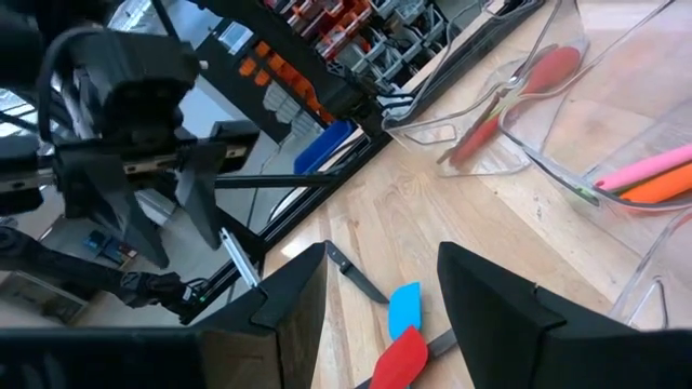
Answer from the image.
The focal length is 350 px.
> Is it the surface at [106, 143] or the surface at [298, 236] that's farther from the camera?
Probably the surface at [298, 236].
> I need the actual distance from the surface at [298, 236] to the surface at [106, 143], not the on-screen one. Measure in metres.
Estimated: 0.481 meters.
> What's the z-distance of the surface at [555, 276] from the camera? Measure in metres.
The camera is 0.281 meters from the surface at [555, 276].
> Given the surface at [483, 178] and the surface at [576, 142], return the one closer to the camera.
The surface at [576, 142] is in front.
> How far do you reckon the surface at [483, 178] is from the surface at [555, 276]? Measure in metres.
roughly 0.159 meters
